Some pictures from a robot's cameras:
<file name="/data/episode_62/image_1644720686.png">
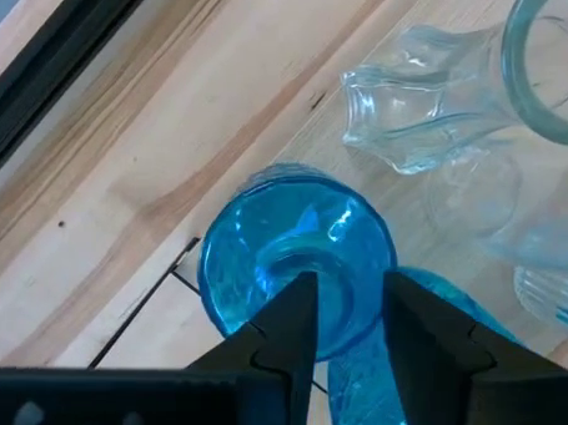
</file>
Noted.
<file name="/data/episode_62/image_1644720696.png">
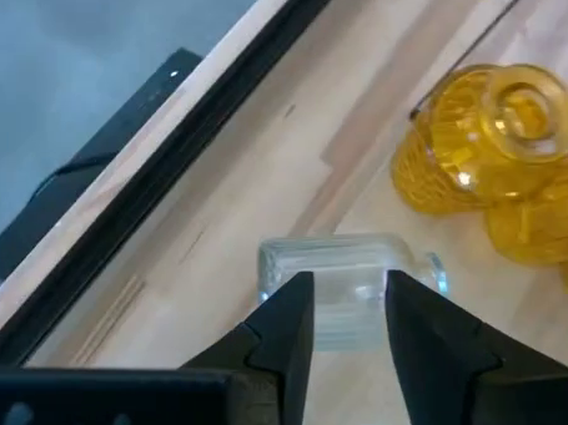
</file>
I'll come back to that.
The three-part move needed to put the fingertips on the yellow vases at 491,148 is 6.4 cm to the right, 2.5 cm up and 7.8 cm forward.
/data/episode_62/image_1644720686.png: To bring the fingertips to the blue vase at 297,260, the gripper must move 1.6 cm to the left, 0.9 cm up and 0.0 cm back.
